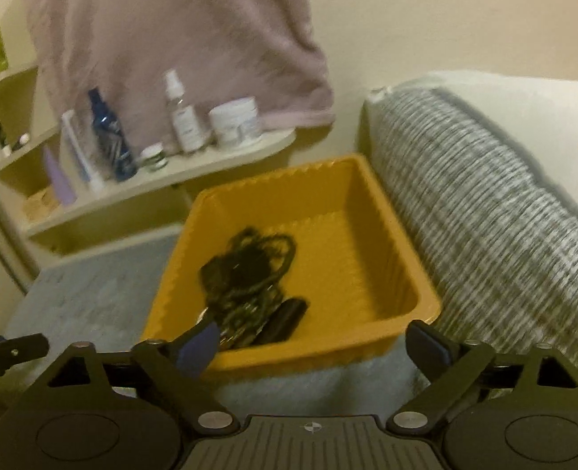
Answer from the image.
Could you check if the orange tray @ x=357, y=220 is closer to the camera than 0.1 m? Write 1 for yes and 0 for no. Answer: 0
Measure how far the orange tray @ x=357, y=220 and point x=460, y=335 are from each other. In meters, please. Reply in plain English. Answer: 0.178 m or so.
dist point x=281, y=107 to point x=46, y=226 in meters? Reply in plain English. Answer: Estimated: 0.425 m.
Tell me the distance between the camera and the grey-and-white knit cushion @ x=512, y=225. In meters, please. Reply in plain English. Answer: I'd say 0.189 m.
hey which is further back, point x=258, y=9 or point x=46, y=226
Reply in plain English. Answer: Point x=46, y=226, it's more distant.
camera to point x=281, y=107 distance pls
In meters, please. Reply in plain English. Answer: Point x=281, y=107 sits about 0.445 m away.
